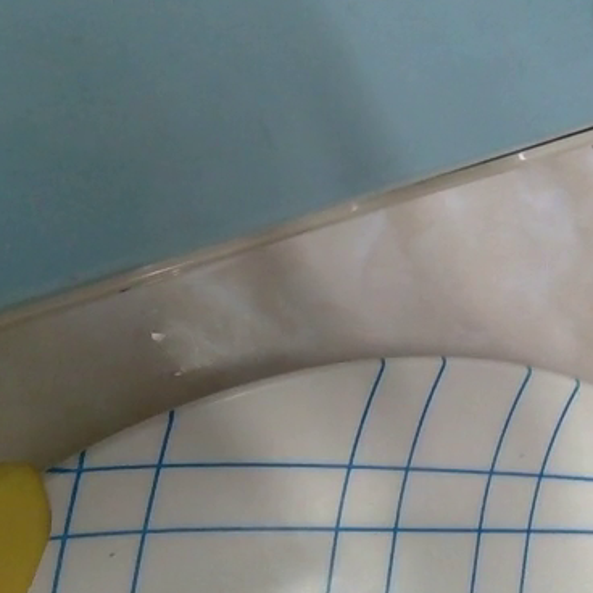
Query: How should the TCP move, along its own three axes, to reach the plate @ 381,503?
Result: Right by 0.2 in, down by 1.1 in and forward by 1.0 in
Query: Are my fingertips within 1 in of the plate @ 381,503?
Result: Nope
